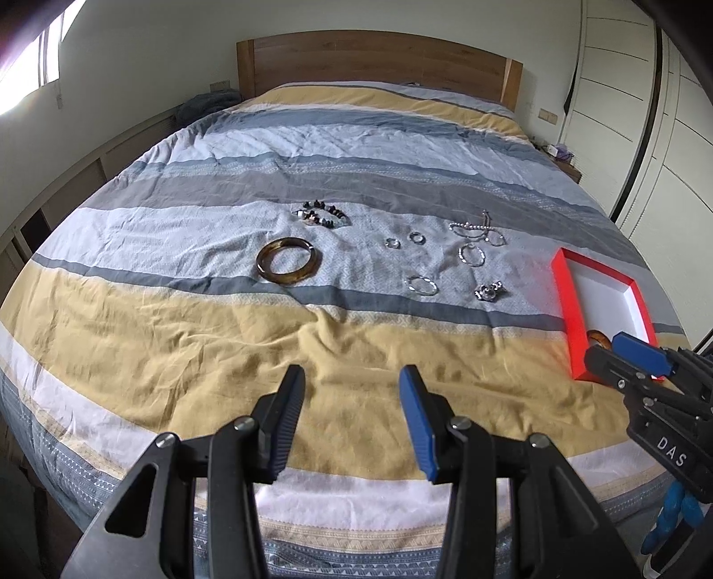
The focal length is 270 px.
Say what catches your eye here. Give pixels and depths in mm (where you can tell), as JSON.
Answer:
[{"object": "dark bead bracelet", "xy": [323, 214]}, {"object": "pearl strand", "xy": [477, 230]}, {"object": "striped bedspread", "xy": [187, 325], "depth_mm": 260}, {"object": "wooden headboard", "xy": [379, 63]}, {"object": "brown bangle", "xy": [288, 265]}]

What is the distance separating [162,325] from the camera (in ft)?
0.843

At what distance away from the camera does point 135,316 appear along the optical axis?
0.260 metres

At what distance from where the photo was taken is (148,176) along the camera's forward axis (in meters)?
0.545

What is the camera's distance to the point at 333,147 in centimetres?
63.7

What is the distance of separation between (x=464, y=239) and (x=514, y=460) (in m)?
0.371

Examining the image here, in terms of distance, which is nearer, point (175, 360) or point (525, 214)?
point (175, 360)

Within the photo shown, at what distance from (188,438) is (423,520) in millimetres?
204

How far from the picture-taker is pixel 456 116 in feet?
3.522

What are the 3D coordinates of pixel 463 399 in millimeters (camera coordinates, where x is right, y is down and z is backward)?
(99, 90, -221)

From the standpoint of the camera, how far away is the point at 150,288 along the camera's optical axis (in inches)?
11.45

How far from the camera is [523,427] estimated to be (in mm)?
202

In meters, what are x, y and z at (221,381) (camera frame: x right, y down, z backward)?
(-0.119, 0.074, -0.221)

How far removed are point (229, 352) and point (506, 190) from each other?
636 millimetres

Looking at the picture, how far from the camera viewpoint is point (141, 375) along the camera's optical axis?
217mm

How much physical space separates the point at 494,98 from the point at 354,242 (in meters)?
1.773

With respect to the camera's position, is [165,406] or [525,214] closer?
[165,406]

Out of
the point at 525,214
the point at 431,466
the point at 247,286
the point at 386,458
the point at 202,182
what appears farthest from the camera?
the point at 202,182
